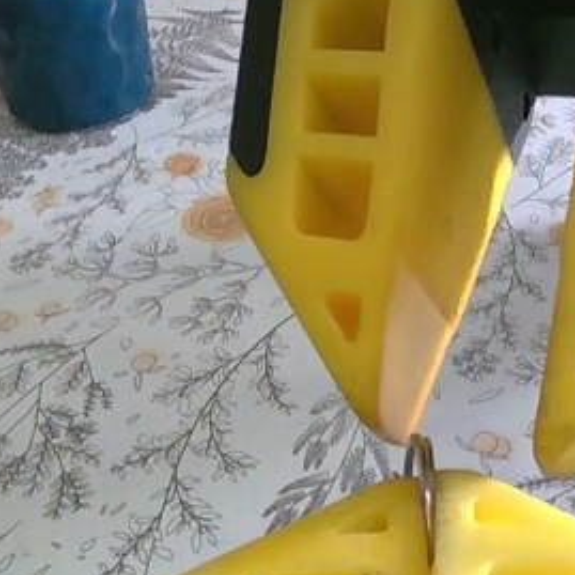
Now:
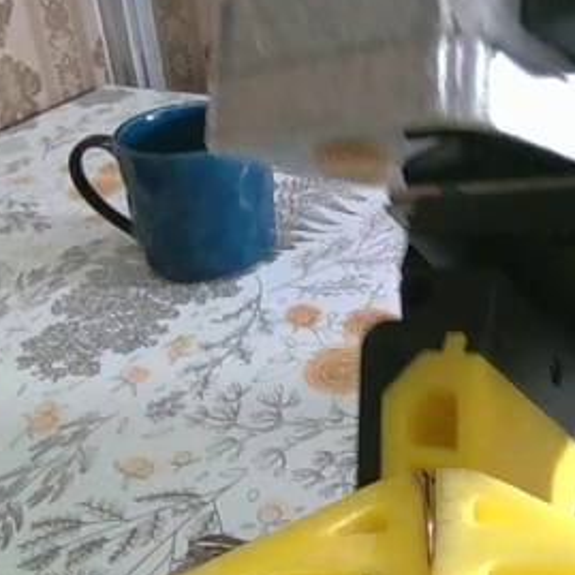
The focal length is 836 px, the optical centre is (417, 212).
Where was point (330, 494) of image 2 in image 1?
[208, 341]
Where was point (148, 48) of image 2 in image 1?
out of view
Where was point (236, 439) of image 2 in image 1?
[108, 288]
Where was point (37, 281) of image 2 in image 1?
out of view
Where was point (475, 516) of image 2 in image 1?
on the gripper
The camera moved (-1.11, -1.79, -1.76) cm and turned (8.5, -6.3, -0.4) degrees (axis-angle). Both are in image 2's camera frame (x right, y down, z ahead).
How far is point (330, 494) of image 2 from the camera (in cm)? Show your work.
Same point in image 1: (208, 341)
Lens distortion: small
Without the rotation = (208, 341) rotated by (-8.5, 6.3, 0.4) degrees = (297, 467)
Parallax in x = 297 − 330 = -33 px
Pixels from centre = 297 − 417 = -120 px
Depth = (focal length × move right − pixels from centre × move ahead) ÷ parallax = (836 × (-1.11) − (-120) × (-1.76)) ÷ (-33) = (-927.96 − 211.2) ÷ (-33) = -1139.16 ÷ (-33) = 34.5 cm
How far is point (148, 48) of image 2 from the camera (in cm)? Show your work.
Same point in image 1: out of view, so can't triangulate
Estimated depth ≈ 88.1 cm
